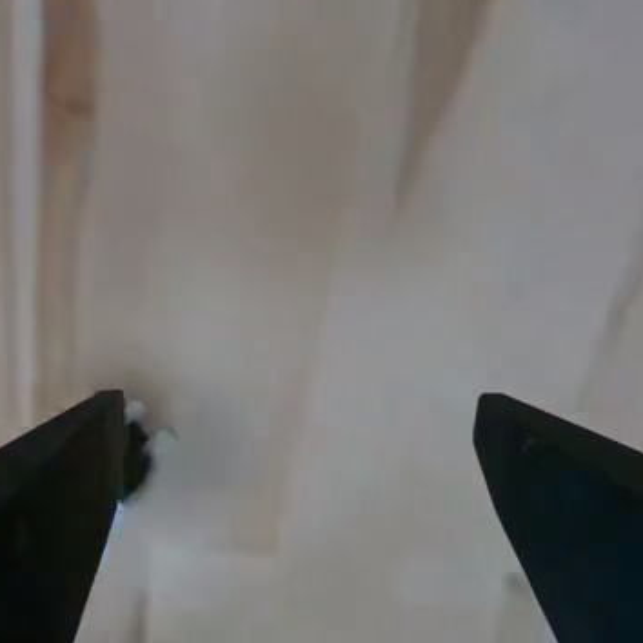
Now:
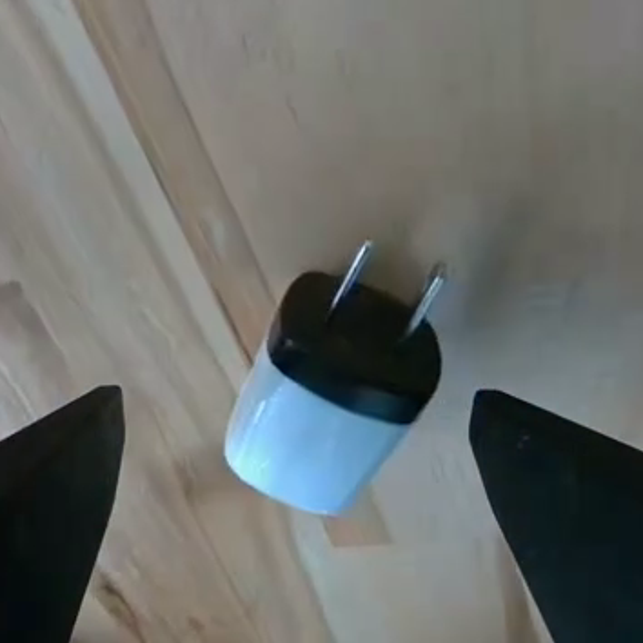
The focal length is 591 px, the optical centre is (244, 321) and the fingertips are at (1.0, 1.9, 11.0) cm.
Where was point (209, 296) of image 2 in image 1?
[32, 383]
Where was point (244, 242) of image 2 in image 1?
[71, 358]
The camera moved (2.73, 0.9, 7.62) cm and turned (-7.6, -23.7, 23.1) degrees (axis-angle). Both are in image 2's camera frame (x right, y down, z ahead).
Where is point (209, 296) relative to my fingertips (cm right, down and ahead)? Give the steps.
Match in image 1: (32, 383)
Lens distortion: small
Without the rotation = (32, 383) rotated by (7.6, 23.7, -23.1) degrees = (303, 330)
Disparity in x = 303 − 209 = 94 px
Pixels from centre = 303 − 244 = 59 px
Depth = (focal length × move right − pixels from centre × move ahead) / disparity = (591 × 2.73 − 59 × 7.62) / 94 = (1613.43 − 449.58) / 94 = 1163.85 / 94 = 12.4 cm
Right of the camera = (x − centre x) × depth / focal length = (209 − 244) × 12.4 / 591 = -0.7 cm
Down from the camera = (y − centre y) × depth / focal length = (296 − 321) × 12.4 / 591 = -0.5 cm
From the fingertips = (right, down, depth) − fingertips = (-0.7, -0.5, 12.4) − (1.0, 1.9, 11.0) = (-1.7, -2.4, 1.4) cm
Between the fingers? no
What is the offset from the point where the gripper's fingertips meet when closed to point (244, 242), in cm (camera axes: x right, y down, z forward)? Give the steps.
Match in image 1: (71, 358)
Lens distortion: small
Without the rotation = (71, 358) rotated by (7.6, 23.7, -23.1) degrees = (326, 295)
Disparity in x = 326 − 244 = 82 px
Pixels from centre = 326 − 244 = 82 px
Depth = (focal length × move right − pixels from centre × move ahead) / disparity = (591 × 2.73 − 82 × 7.62) / 82 = (1613.43 − 624.84) / 82 = 988.59 / 82 = 12.1 cm
Right of the camera = (x − centre x) × depth / focal length = (244 − 244) × 12.1 / 591 = 0.0 cm
Down from the camera = (y − centre y) × depth / focal length = (242 − 321) × 12.1 / 591 = -1.6 cm
From the fingertips = (right, down, depth) − fingertips = (0.0, -1.6, 12.1) − (1.0, 1.9, 11.0) = (-1.0, -3.5, 1.1) cm
Between the fingers? no
